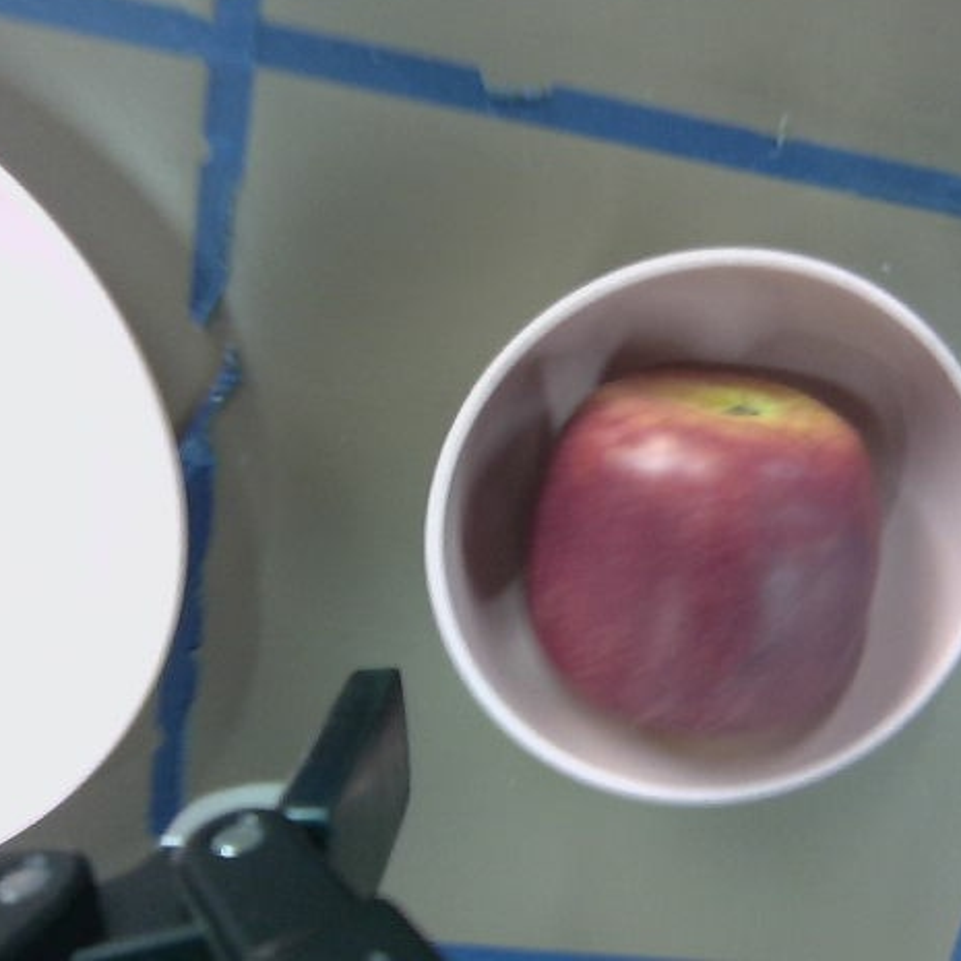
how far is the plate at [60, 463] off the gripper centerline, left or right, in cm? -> left 14.3cm
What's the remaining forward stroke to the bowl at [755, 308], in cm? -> around 7.8cm
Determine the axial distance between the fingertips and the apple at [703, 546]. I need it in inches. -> around 1.1in
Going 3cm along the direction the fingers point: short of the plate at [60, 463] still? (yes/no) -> yes
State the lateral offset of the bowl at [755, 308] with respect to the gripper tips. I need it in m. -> right 0.017m
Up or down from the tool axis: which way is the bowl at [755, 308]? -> up
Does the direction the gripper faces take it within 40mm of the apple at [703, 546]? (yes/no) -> yes
